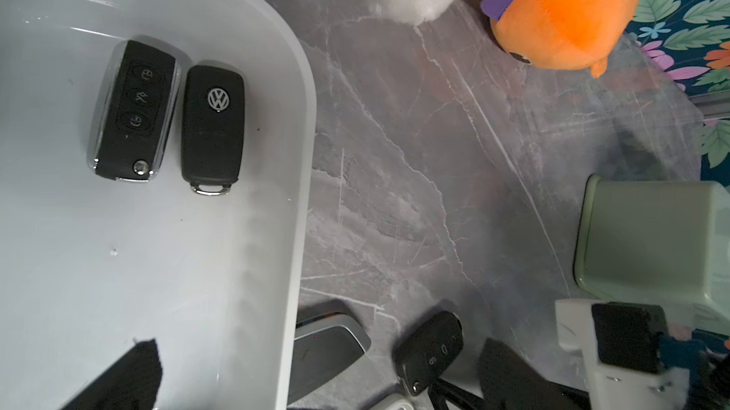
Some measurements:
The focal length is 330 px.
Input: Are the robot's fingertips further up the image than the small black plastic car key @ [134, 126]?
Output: No
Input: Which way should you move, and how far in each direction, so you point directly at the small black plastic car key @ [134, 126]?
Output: Left 3.8 in, up 1.2 in
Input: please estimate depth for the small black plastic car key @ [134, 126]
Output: ~6.7 in
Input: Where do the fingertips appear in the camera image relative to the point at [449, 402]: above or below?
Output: Above
